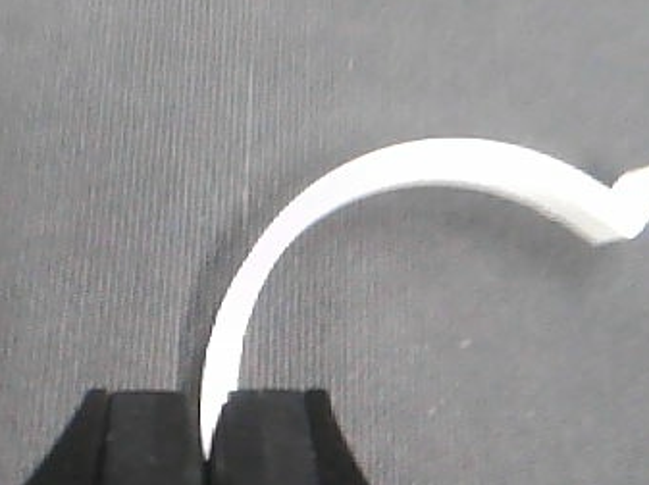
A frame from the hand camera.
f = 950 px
**Estimate how far from the lens the surface at (39,164) is. [m] Return JSON.**
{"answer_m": 0.284}

**Work out how far the surface at (220,357) is from the camera's viewpoint. [m] Return JSON.**
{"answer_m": 0.271}

**depth of the surface at (443,147)
[m] Return JSON.**
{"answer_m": 0.302}

**I want the depth gap: how far behind the surface at (104,214) is the surface at (605,143)? [m] Return JSON.**
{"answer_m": 0.052}

**What's the camera depth reading for the surface at (60,235)? [m] Return JSON.**
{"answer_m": 0.280}

**Let me know the depth of the surface at (538,435). [m] Return JSON.**
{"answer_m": 0.305}

